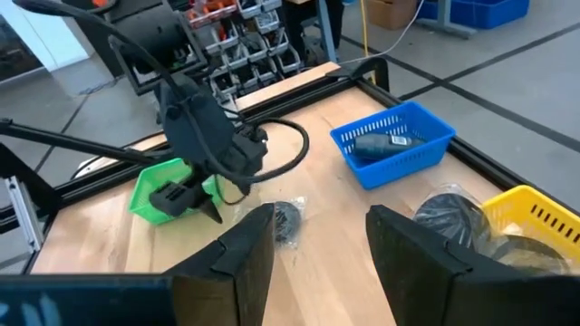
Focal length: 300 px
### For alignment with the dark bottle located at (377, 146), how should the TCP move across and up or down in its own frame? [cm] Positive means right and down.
[12.0, 7.5]

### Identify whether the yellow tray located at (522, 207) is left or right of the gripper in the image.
right

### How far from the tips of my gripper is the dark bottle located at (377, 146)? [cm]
36.6

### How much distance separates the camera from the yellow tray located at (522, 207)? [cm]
31.7

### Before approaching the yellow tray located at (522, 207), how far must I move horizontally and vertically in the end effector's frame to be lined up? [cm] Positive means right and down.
[24.0, 9.9]

